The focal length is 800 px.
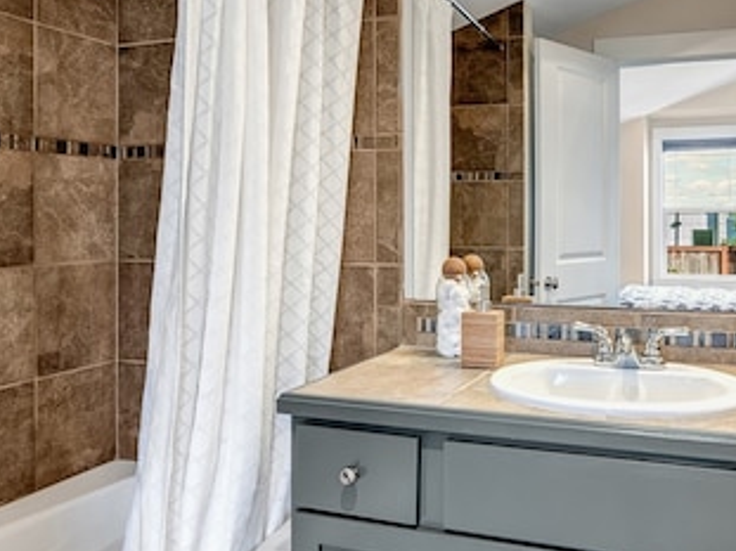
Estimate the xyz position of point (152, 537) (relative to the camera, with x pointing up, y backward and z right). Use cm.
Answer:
(-54, -164, -44)

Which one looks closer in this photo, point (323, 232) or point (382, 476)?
point (382, 476)

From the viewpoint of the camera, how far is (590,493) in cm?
133

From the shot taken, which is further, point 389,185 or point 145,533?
point 389,185

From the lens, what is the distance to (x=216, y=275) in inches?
64.4

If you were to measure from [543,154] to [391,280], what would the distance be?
514 millimetres

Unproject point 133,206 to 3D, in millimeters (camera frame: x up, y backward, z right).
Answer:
(215, -2491, -732)

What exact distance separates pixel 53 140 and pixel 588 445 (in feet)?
5.56

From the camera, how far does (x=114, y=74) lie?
2.48m

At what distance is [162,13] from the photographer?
244 centimetres

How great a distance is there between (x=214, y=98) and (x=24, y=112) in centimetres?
82

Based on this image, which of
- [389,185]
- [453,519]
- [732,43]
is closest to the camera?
[453,519]

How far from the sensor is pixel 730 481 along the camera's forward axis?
1253 mm

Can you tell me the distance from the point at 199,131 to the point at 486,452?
84cm

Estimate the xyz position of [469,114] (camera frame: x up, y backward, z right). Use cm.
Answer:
(42, -208, 26)

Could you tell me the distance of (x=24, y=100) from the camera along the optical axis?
2.16m

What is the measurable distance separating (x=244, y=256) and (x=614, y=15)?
106 cm

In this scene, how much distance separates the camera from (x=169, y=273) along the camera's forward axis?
166 cm

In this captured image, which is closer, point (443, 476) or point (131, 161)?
point (443, 476)

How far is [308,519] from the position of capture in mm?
1537

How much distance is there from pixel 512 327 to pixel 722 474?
2.74ft

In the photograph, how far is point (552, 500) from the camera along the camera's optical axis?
1.36 m

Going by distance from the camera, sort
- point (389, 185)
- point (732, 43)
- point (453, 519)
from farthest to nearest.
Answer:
point (389, 185) → point (732, 43) → point (453, 519)
